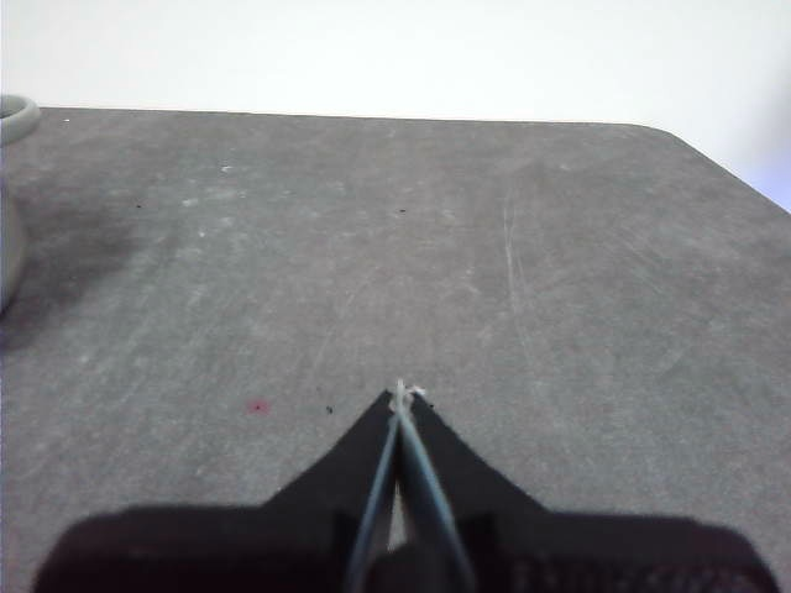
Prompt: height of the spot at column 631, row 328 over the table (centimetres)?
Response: It's 0.0 cm up.

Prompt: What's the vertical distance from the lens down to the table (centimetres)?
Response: The camera is at 21.0 cm.

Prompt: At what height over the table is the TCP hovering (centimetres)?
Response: The drop is 11.4 cm.

